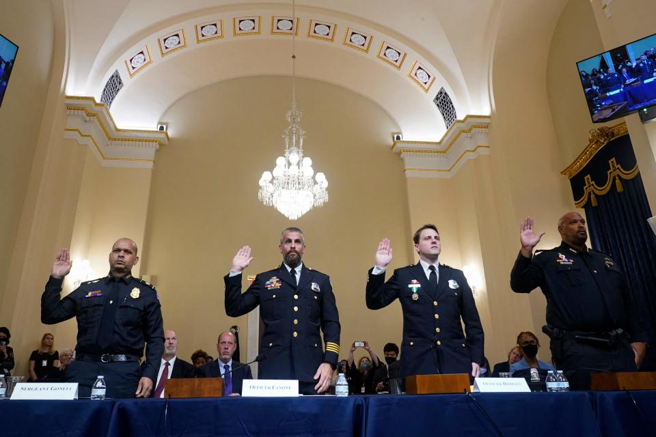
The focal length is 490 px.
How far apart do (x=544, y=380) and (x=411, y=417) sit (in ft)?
2.60

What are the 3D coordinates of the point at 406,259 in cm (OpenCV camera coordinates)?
(132, 69, 834)

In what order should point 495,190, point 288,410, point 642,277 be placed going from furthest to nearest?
point 495,190, point 642,277, point 288,410

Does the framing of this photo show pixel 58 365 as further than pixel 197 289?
No

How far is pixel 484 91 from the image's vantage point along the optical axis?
790cm

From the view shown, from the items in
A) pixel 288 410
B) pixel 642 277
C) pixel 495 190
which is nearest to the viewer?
pixel 288 410

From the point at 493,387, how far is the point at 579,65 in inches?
149

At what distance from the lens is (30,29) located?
6422 millimetres

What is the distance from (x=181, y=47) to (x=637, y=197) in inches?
287

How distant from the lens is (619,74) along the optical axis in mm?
4254

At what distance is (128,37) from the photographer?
7852 mm

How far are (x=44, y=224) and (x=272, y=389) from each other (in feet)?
19.0

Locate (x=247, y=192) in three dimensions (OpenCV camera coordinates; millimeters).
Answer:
(-1391, -440, 8492)

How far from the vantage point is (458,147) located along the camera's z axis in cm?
827

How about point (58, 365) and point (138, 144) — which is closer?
point (58, 365)

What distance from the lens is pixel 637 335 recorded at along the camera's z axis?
9.68 feet

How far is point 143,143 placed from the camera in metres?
8.32

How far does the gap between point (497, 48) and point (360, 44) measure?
7.71 feet

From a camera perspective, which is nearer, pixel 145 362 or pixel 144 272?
pixel 145 362

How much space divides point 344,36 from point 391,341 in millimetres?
5230

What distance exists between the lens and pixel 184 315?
763 cm

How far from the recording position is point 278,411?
5.97 ft

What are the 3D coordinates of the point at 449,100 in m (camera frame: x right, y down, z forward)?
(2.10, -2.03, 8.50)
